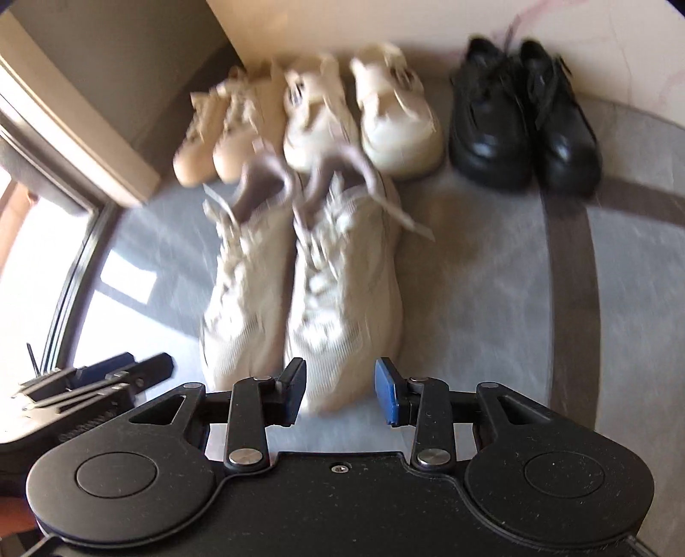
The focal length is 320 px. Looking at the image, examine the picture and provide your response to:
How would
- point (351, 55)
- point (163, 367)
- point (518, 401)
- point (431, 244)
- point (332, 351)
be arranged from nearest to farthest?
1. point (518, 401)
2. point (163, 367)
3. point (332, 351)
4. point (431, 244)
5. point (351, 55)

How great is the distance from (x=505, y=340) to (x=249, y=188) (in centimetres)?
28.8

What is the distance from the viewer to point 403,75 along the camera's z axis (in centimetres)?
33.7

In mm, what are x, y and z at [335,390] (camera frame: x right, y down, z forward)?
(-5, 82, 236)

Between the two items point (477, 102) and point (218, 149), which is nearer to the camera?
point (477, 102)

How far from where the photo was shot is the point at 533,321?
0.26m

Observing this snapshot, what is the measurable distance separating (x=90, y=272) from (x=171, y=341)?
31.0 cm

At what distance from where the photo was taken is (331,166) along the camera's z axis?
279 millimetres

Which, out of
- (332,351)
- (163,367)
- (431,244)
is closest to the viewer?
(163,367)

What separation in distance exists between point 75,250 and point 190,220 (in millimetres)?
371

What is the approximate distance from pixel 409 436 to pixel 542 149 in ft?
1.07

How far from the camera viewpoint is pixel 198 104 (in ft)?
1.38

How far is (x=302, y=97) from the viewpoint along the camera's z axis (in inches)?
14.68

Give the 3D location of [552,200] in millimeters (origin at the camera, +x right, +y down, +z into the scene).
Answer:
(239, -95, 296)

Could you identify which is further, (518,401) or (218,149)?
(218,149)

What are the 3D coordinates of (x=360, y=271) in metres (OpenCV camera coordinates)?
(0.014, -0.010, 0.241)

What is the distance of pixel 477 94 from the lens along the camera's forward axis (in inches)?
11.39

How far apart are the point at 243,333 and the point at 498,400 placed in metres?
0.23

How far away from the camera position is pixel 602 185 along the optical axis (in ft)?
0.93

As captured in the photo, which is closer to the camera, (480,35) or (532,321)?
(532,321)

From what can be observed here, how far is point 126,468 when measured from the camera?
4.4 centimetres

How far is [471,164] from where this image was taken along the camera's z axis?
0.31 metres

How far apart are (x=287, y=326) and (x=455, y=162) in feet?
0.85
